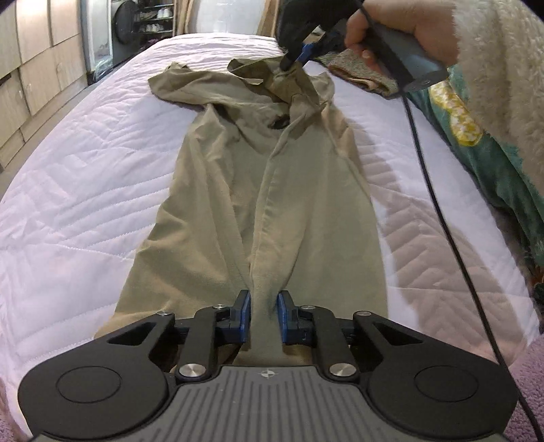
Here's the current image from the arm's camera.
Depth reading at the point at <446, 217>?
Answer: Roughly 28.7 cm
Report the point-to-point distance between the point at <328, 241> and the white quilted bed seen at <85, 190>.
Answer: Roughly 24.3 cm
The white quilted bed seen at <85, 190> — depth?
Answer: Roughly 21.2 cm
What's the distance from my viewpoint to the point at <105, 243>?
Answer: Roughly 18.4 cm
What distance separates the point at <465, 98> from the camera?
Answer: Roughly 33.1 cm
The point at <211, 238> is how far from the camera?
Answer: Roughly 19.5 cm
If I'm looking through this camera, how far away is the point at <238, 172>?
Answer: Roughly 24.8 cm
